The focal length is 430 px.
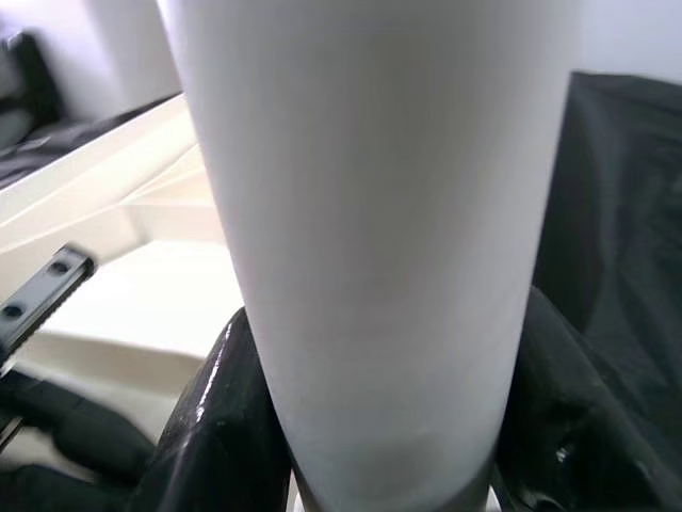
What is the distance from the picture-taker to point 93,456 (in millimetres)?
138

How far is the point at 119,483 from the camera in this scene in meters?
0.14

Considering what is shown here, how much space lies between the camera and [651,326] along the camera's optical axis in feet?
0.69

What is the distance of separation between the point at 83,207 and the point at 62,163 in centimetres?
6.3

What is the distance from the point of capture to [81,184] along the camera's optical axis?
1.028ft

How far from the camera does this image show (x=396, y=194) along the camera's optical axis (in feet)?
0.14

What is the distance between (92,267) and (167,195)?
0.17 m

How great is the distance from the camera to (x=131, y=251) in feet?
0.89

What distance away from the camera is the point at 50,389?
0.14 meters

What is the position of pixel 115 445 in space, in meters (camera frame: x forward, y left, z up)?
(0.141, 0.074, -0.064)

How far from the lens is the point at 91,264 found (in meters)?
0.15

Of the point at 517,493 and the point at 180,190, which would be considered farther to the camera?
the point at 180,190

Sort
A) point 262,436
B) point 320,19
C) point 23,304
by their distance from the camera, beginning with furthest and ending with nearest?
point 23,304, point 262,436, point 320,19

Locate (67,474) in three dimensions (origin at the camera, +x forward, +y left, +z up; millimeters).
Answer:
(138, 89, -72)

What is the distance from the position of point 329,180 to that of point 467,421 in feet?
0.12

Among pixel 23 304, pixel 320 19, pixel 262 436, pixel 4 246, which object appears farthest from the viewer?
pixel 4 246

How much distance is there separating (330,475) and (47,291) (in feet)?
0.41

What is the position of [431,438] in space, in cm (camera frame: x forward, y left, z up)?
(5.4, -1.1, -2.3)

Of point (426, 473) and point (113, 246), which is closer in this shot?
point (426, 473)

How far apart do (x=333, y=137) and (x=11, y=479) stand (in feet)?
0.50

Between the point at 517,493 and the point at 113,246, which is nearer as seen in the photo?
the point at 517,493

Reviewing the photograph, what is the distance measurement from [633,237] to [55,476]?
0.32 metres

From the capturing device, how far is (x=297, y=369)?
0.05 metres
